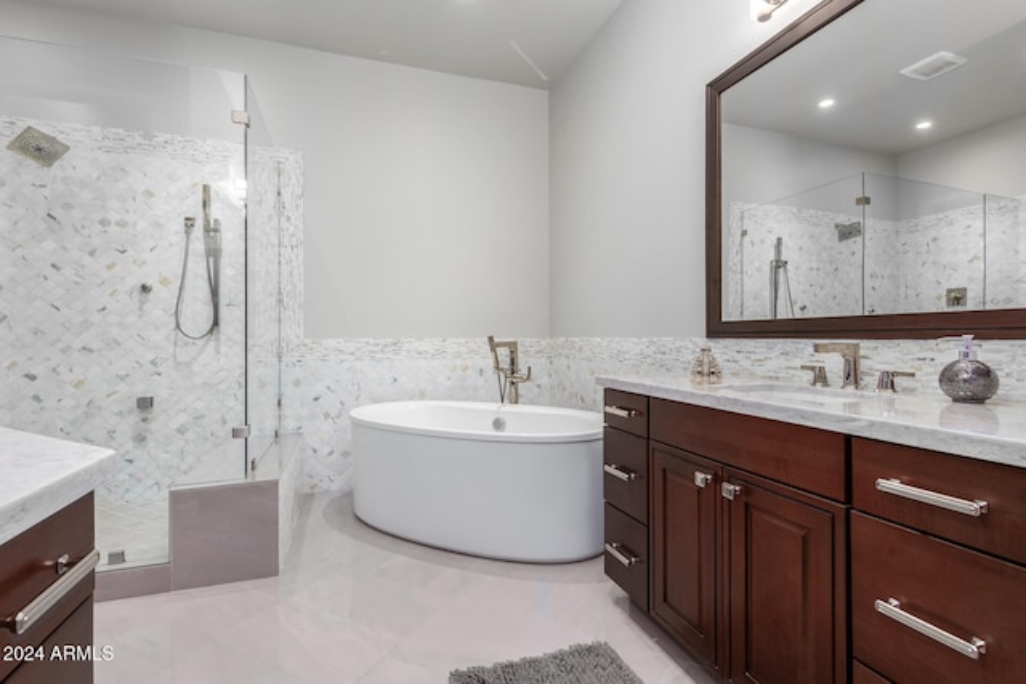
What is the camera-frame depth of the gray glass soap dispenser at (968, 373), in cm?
121.8
